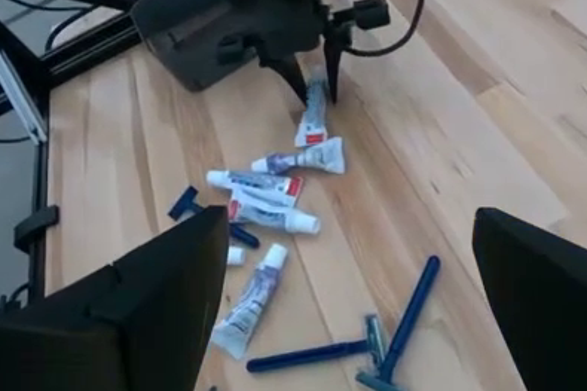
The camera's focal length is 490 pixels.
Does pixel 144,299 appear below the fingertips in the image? Yes.
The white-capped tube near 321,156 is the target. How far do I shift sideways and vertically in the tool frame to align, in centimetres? Go 0.3 centimeters to the right and 12.6 centimeters down.
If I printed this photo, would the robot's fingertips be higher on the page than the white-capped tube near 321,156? No.
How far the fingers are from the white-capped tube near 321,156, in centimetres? It's 37.2 centimeters.
